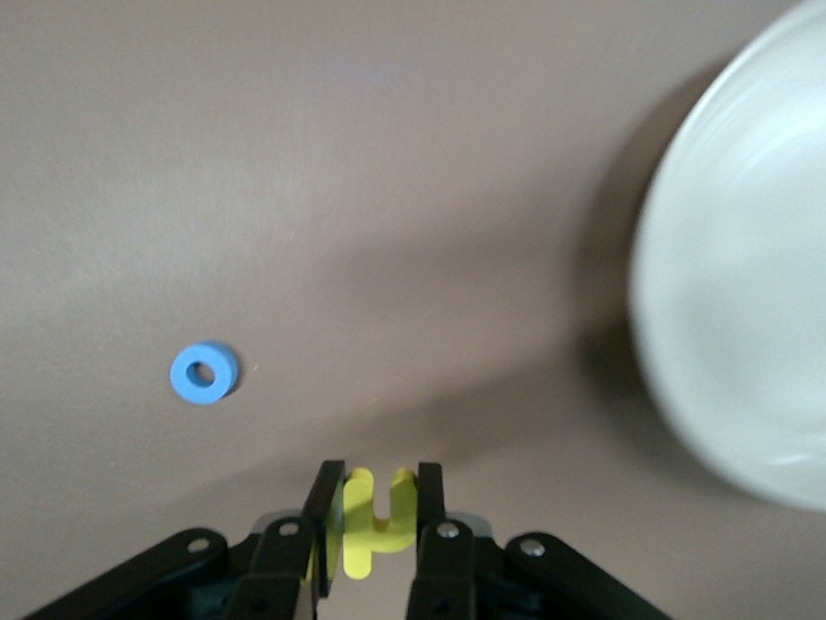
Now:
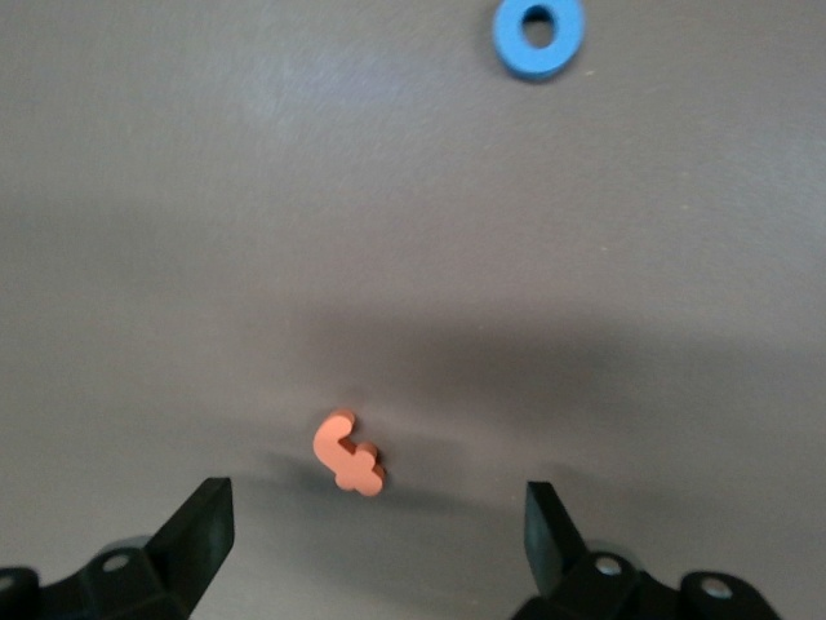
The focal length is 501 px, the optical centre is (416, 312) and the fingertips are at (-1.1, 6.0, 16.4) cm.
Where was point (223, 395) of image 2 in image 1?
out of view
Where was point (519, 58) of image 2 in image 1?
[195, 396]
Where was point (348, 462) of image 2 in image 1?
out of view
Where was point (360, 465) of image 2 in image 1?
out of view
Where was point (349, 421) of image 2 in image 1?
out of view
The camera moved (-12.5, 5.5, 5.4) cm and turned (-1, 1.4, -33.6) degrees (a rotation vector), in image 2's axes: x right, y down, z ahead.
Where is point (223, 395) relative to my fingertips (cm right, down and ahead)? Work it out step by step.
Match in image 1: out of view, so can't triangulate
Depth ≈ 17.8 cm
Right of the camera = (x - centre x) · depth / focal length = (223 - 416) · 17.8 / 501 = -6.9 cm
Down from the camera = (y - centre y) · depth / focal length = (395 - 312) · 17.8 / 501 = 2.9 cm
Offset = (right, down, depth) - fingertips = (-6.9, 2.9, 17.8) - (-1.1, 6.0, 16.4) = (-5.8, -3.1, 1.4) cm
Between the fingers? no
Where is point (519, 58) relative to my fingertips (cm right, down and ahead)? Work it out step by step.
Match in image 1: (195, 396)
Lens distortion: small
With the camera's turn undone = (195, 396) rotated by (1, -1.4, 33.6) degrees = (174, 247)
Shift in x = 174 - 519 = -345 px
Pixels from centre = 174 - 416 = -242 px
Depth = (focal length · move right - pixels from centre · move ahead) / shift = (501 · (-12.5) - (-242) · 5.4) / (-345) = (-6262.5 - (-1306.8)) / (-345) = -4955.7 / (-345) = 14.4 cm
Right of the camera = (x - centre x) · depth / focal length = (519 - 416) · 14.4 / 501 = 3.0 cm
Down from the camera = (y - centre y) · depth / focal length = (58 - 312) · 14.4 / 501 = -7.3 cm
Offset = (right, down, depth) - fingertips = (3.0, -7.3, 14.4) - (-1.1, 6.0, 16.4) = (4.1, -13.3, -2.0) cm
Between the fingers? no
